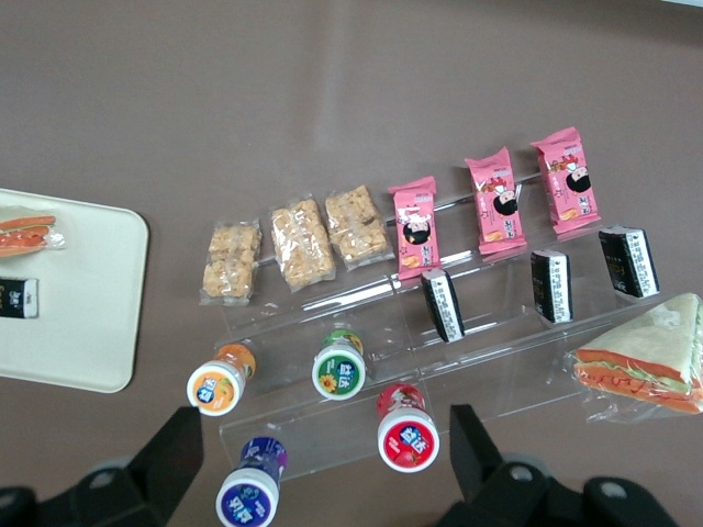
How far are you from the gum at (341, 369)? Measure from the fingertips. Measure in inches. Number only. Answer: 11.3
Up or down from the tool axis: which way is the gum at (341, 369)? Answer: down
